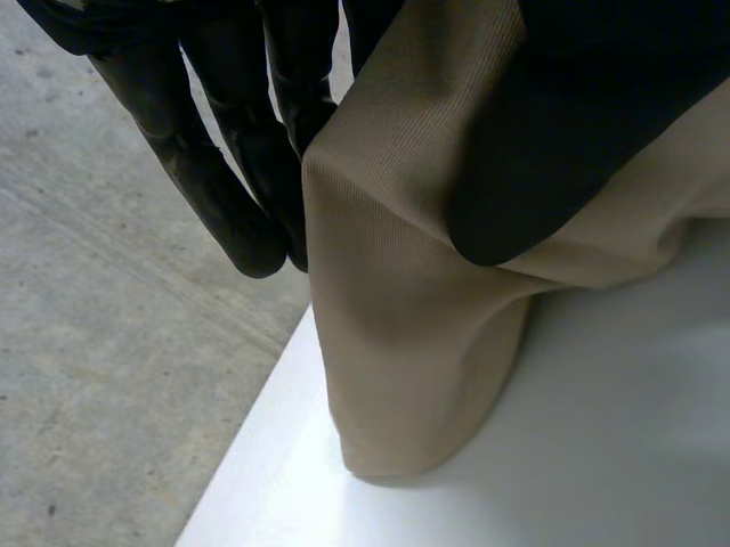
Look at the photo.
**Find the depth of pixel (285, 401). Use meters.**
0.377 m

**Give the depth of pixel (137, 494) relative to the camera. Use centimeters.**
38.2 cm

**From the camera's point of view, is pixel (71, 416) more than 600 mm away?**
No

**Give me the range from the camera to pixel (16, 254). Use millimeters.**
390 mm

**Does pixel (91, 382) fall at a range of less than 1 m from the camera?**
Yes

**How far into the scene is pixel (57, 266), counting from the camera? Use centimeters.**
40.3 cm

